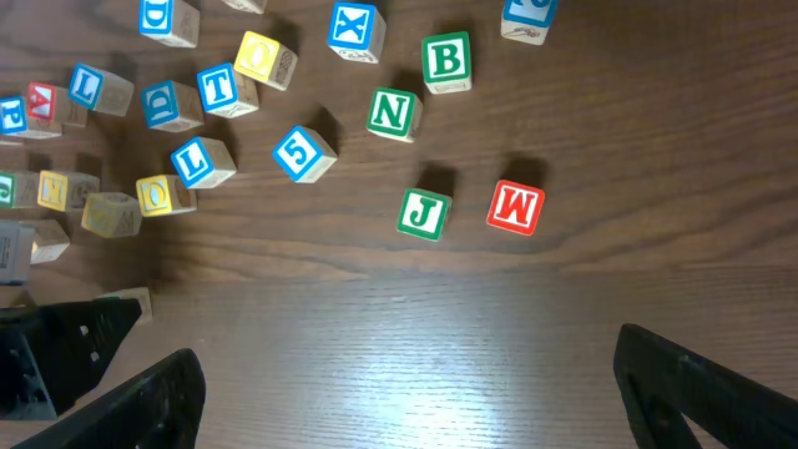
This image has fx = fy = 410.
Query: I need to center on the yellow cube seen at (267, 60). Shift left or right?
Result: left
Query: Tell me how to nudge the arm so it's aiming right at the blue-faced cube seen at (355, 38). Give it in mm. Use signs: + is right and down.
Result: [-28, -72]
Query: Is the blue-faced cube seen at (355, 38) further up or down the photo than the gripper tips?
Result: up
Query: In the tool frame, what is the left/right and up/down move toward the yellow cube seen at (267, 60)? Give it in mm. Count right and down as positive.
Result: [-93, -57]
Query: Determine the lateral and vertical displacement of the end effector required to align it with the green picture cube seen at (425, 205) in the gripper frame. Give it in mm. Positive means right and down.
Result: [+19, +30]
